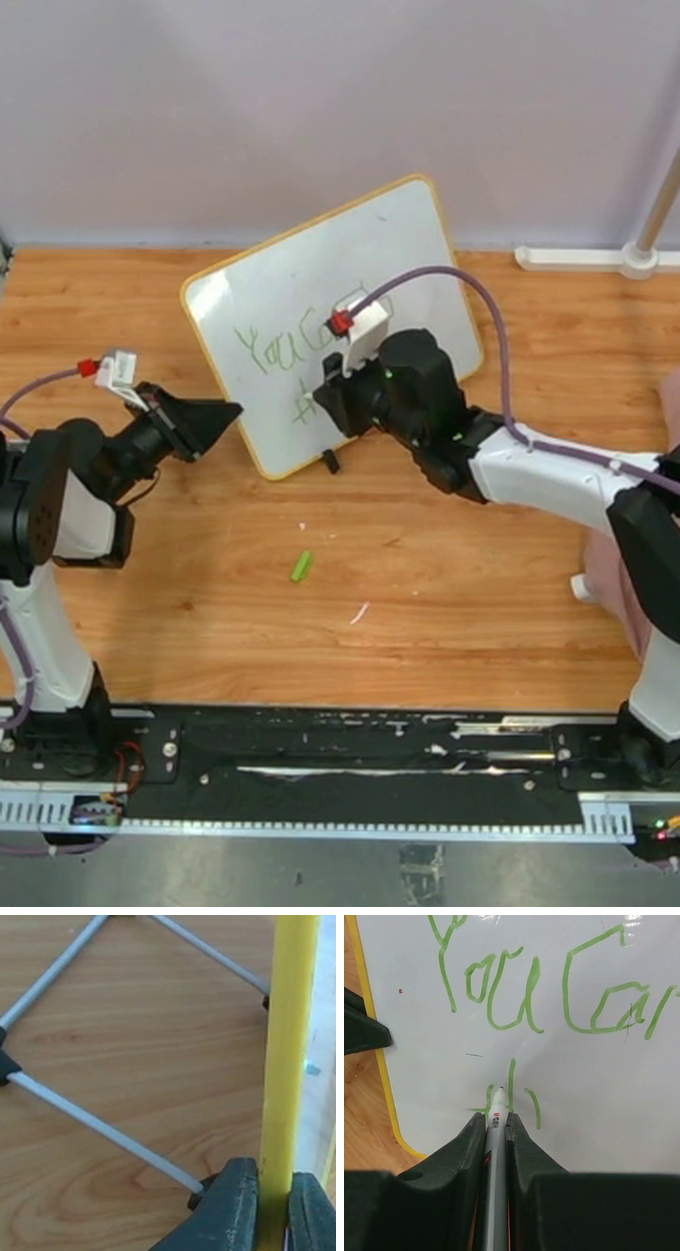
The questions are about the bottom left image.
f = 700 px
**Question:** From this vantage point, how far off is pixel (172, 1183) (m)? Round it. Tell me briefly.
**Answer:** About 0.28m from the camera.

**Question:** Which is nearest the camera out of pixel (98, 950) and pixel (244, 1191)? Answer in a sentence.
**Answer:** It's pixel (244, 1191).

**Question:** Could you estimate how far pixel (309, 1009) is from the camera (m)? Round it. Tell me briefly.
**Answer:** Maybe 0.11m.

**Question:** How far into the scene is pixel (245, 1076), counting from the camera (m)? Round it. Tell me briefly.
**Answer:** Depth: 0.35m.

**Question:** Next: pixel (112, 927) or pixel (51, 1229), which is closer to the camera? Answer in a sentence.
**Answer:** Pixel (51, 1229) is in front.

